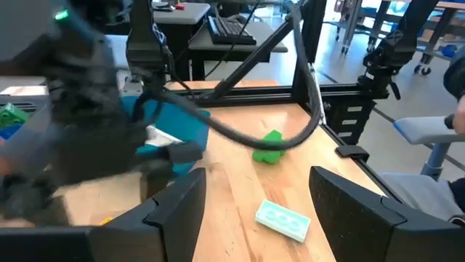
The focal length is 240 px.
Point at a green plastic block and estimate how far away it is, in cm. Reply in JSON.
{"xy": [13, 116], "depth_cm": 36.9}
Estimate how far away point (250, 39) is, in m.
0.818
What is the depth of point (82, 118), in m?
0.175
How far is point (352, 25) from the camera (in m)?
4.149
